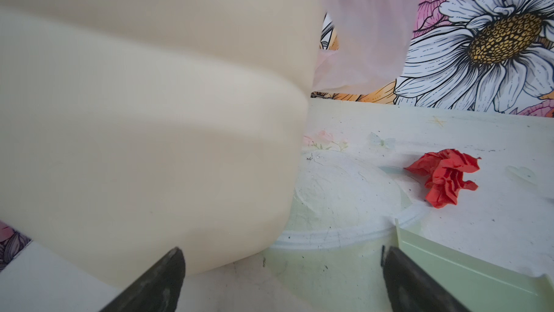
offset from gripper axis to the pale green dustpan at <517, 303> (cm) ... right: 20 and down: 11
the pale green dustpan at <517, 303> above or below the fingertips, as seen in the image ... below
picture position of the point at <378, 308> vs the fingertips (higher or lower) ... lower
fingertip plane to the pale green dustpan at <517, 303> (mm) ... 38
